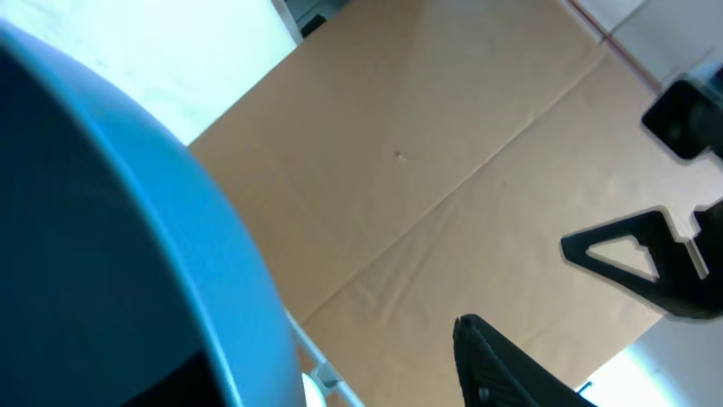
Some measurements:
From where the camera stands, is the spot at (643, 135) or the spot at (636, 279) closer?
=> spot at (636, 279)
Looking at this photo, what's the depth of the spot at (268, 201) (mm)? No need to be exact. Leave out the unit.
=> 696
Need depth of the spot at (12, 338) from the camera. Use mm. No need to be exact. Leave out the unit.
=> 139
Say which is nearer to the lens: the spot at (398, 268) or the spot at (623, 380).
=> spot at (398, 268)
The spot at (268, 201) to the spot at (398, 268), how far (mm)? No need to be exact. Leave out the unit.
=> 274
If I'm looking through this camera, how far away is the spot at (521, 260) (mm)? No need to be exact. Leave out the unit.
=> 650
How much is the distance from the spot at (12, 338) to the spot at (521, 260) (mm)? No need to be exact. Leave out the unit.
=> 659
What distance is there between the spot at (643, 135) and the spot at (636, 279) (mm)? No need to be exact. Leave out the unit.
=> 562
